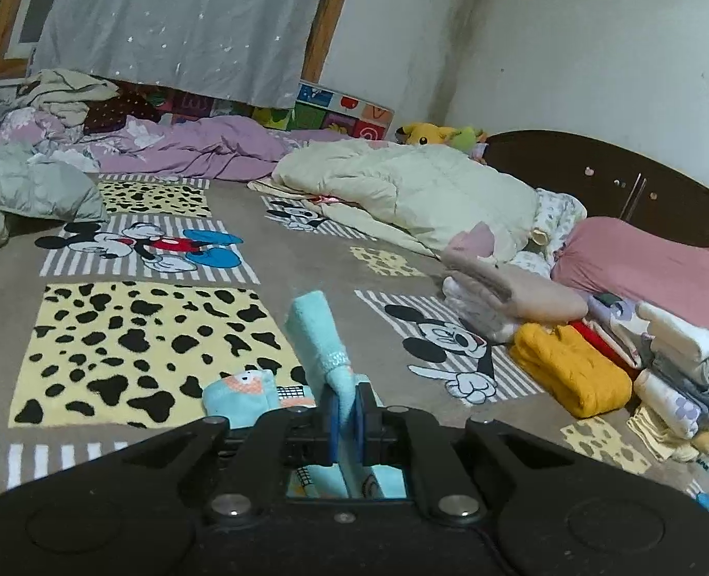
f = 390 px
true distance the spot at pixel (555, 221) to the cartoon blanket seen at (148, 249) - 1149 mm
closer to camera (the cartoon blanket seen at (148, 249) vs the spot at pixel (116, 82)) - The cartoon blanket seen at (148, 249)
the curtain seen at (179, 27) observed depth - 1106 mm
the spot at pixel (405, 307) range from camera - 637 mm
shallower of the spot at pixel (508, 146) and the spot at pixel (143, 28) - The spot at pixel (143, 28)
the curtain seen at (179, 27) distance from the spot at pixel (405, 307) - 1358 mm
the spot at pixel (555, 221) vs the spot at pixel (419, 436) nearer - The spot at pixel (419, 436)
